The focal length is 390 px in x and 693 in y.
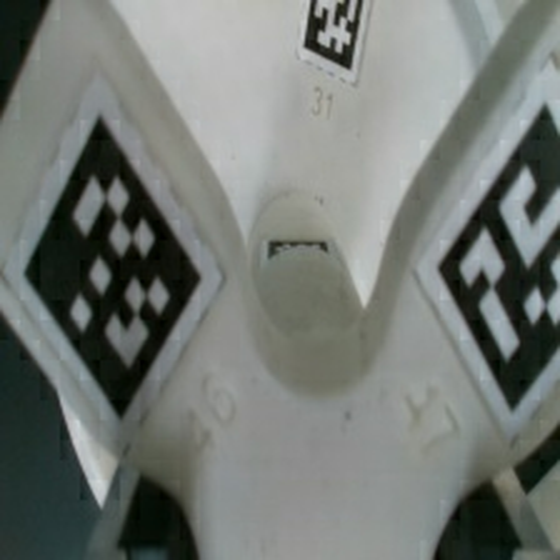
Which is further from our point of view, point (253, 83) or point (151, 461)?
point (253, 83)

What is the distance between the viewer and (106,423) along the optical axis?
6.6cm

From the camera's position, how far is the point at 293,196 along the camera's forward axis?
6.15 inches

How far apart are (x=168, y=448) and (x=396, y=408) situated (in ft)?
0.127

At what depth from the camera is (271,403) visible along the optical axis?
0.066m

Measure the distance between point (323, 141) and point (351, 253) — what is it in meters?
0.030

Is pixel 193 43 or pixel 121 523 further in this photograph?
pixel 193 43

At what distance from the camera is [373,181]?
0.552 ft

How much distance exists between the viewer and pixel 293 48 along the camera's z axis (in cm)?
15.8

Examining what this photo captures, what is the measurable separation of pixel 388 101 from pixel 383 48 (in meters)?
0.012

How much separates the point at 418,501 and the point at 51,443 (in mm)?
175

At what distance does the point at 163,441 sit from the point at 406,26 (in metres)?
0.135

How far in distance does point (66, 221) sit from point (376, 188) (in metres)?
0.133

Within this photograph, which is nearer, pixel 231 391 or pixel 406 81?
pixel 231 391

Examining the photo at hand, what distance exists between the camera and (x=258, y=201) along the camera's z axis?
157mm

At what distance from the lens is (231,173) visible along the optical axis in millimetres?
155

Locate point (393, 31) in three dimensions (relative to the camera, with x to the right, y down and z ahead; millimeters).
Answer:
(44, -55, 158)

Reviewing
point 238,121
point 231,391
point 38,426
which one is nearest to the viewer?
point 231,391

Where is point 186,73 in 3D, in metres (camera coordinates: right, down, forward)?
(-0.037, -0.044, 0.152)

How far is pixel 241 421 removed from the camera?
0.067m

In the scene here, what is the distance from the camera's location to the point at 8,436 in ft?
0.595

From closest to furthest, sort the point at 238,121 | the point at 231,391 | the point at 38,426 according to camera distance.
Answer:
the point at 231,391, the point at 238,121, the point at 38,426

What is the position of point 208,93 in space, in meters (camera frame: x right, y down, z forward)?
(-0.029, -0.039, 0.152)
